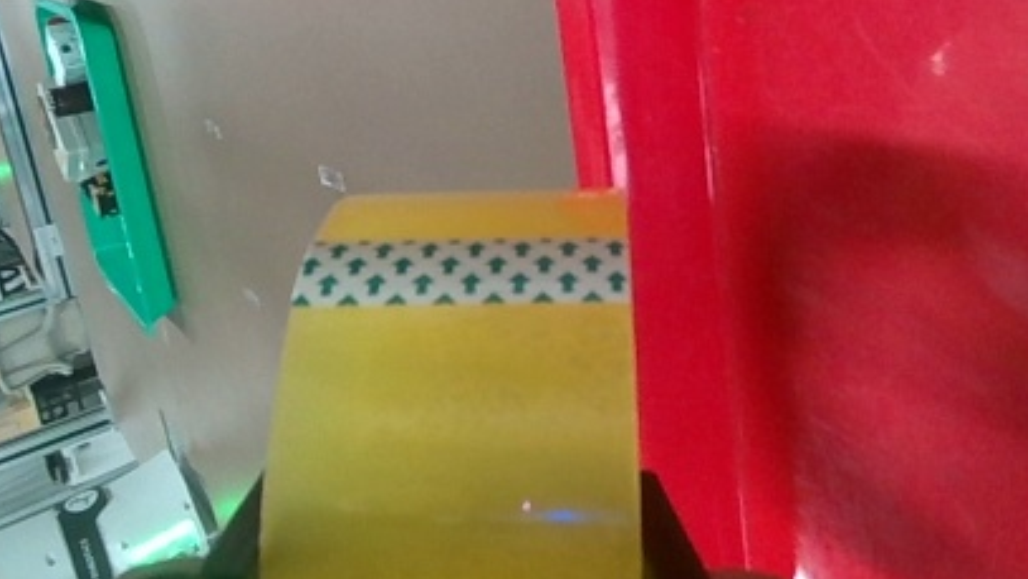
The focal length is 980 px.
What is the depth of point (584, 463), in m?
0.111
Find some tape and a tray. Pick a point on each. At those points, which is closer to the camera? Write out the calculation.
Tape: at (460, 461), depth ≈ 11.2 cm
Tray: at (935, 56), depth ≈ 20.2 cm
Depths: 11.2 < 20.2
Answer: tape
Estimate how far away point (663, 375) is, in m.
0.277
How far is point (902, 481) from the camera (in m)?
0.239
